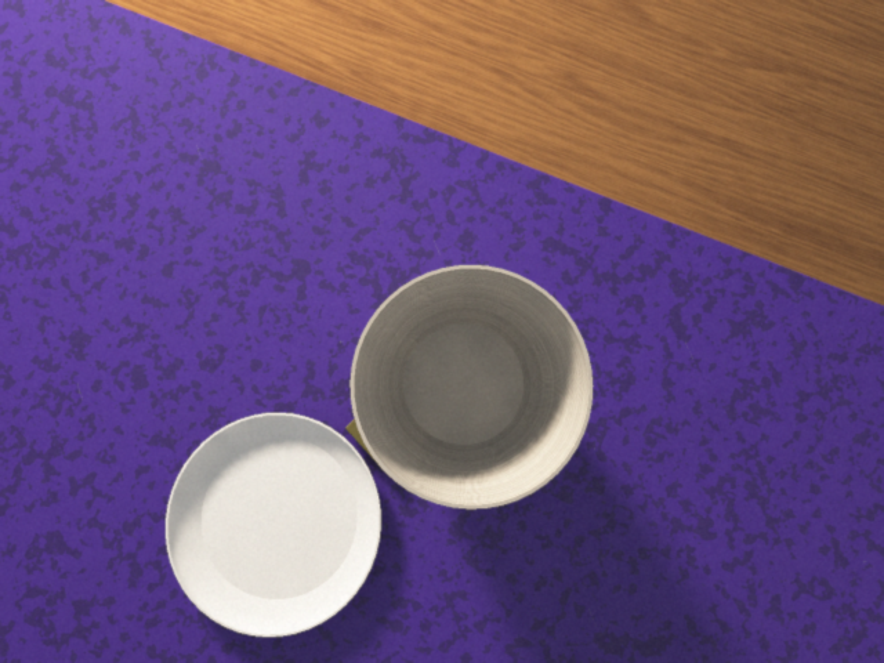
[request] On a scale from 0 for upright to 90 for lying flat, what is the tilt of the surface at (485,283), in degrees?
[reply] 7°
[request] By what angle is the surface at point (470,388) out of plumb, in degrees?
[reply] 90°
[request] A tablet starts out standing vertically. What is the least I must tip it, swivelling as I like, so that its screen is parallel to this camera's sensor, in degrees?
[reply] 84°
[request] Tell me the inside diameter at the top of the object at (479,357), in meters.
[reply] 0.150 m
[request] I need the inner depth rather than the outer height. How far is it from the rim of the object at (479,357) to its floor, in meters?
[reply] 0.131 m
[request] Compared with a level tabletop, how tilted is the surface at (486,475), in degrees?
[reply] 81°
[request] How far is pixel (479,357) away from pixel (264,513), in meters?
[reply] 0.237 m
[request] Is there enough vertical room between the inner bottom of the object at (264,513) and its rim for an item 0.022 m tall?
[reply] no
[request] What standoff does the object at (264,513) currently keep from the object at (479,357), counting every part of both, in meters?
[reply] 0.049 m
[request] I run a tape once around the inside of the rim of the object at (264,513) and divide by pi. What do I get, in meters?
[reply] 0.181 m
